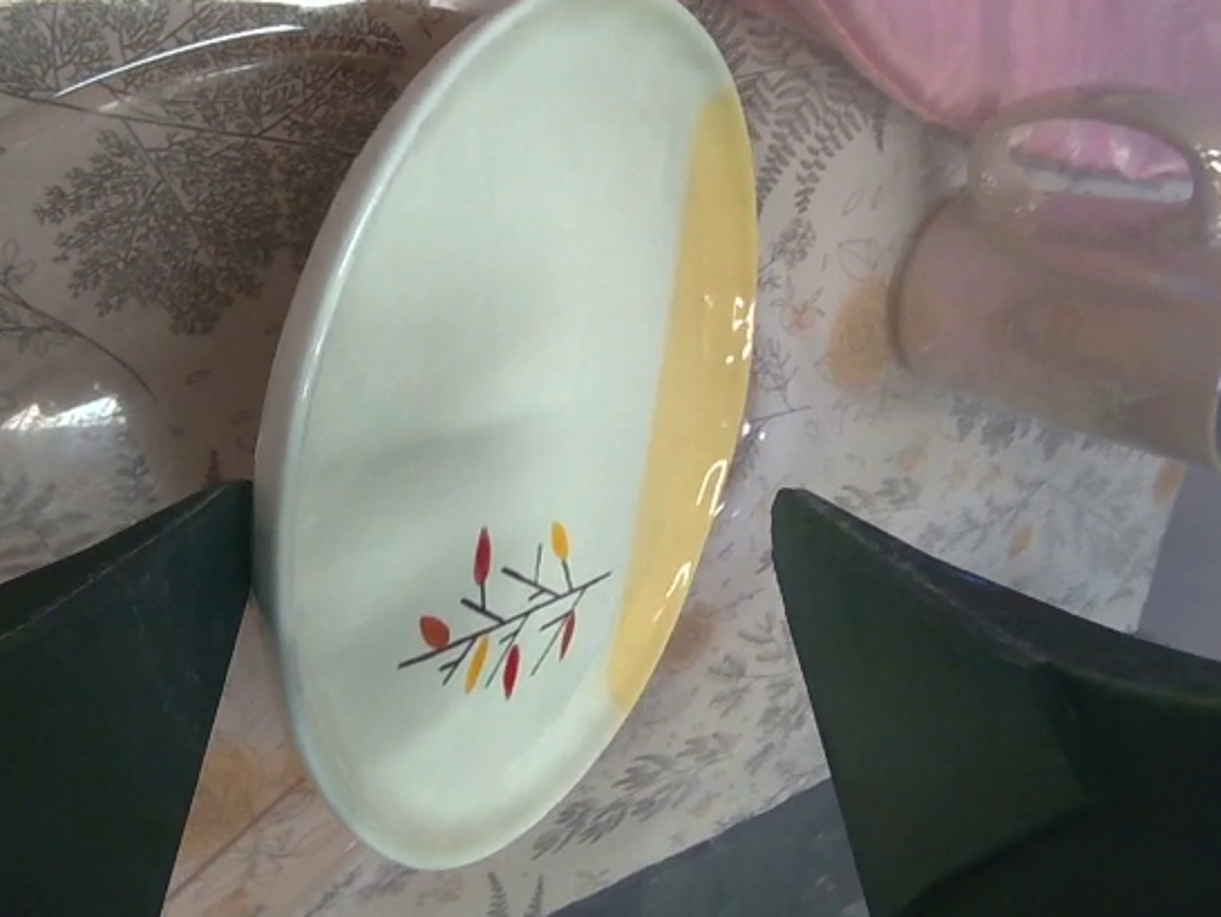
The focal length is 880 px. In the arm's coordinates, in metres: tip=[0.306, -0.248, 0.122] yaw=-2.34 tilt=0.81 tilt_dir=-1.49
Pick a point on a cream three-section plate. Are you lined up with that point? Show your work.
Cream three-section plate: at (502, 423)
Going straight down, the gripper lands at: (421, 448)
Offset right in the image: about 0.027 m
Offset up in the image: about -0.003 m
Image right, in the arm's axes = (cos(yaw), sin(yaw)) = (cos(-2.34), sin(-2.34)) = (-0.696, -0.718)
Image up, in the arm's axes = (-sin(yaw), cos(yaw)) = (0.718, -0.696)
Move = offset right * image right + offset up * image up = 0.027 * (-0.696, -0.718) + (-0.003) * (0.718, -0.696) = (-0.021, -0.017) m
New position = tip + move = (0.306, -0.248) + (-0.021, -0.017) = (0.285, -0.265) m
Distance to move = sqrt((-0.021)^2 + (-0.017)^2) = 0.027 m
Lined up (within 0.02 m)? 0.027 >= 0.02, so no
